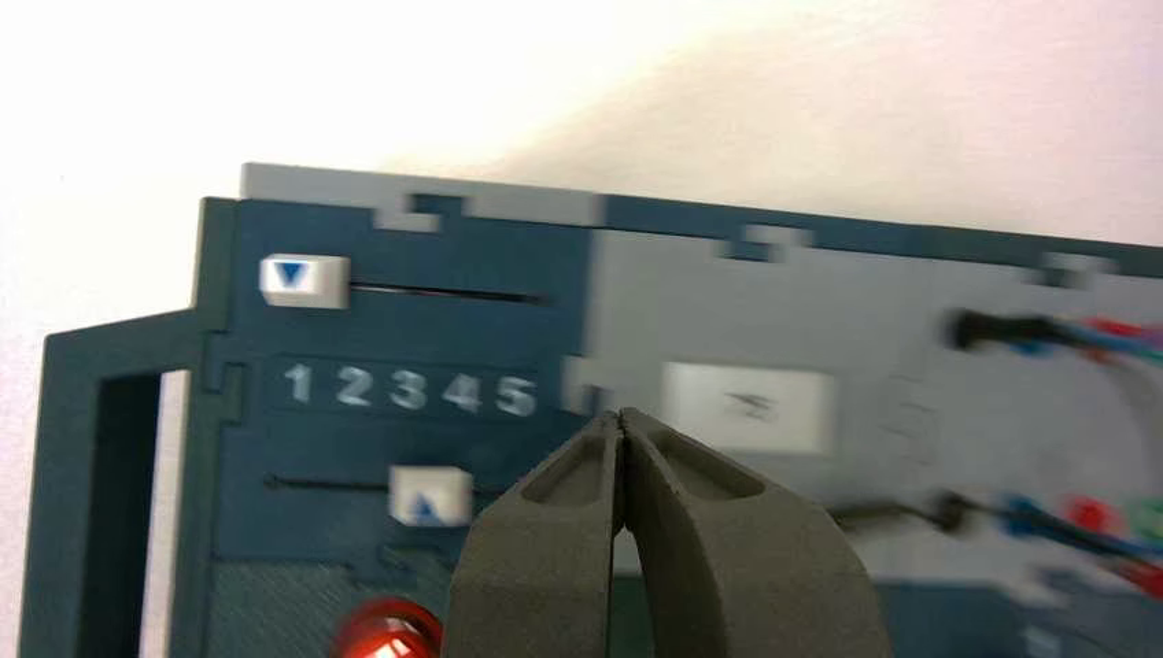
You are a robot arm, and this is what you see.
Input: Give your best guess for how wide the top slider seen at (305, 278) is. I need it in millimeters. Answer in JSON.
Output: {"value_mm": 14}
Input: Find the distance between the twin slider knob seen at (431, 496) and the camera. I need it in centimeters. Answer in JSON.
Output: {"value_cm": 15.6}
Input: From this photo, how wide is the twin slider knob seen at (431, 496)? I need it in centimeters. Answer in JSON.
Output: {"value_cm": 2.2}
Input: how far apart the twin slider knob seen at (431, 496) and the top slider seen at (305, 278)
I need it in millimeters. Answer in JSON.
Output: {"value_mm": 65}
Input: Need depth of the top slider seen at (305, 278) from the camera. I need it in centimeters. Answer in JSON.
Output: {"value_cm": 15.3}
